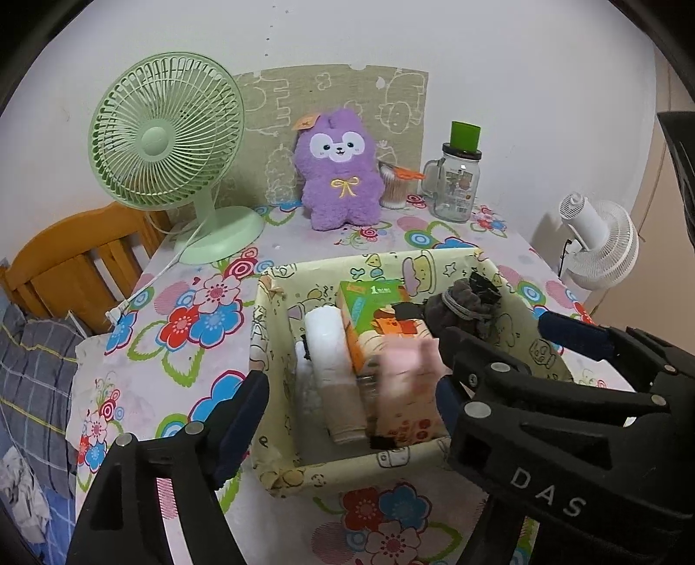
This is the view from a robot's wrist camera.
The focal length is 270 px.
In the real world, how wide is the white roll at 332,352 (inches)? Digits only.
1.0

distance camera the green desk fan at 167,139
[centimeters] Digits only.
20.2

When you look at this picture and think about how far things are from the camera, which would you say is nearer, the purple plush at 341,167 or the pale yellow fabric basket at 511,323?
pale yellow fabric basket

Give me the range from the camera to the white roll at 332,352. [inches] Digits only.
6.9

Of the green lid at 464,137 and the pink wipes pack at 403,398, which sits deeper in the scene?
green lid

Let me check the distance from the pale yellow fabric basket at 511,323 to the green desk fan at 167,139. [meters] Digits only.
0.385

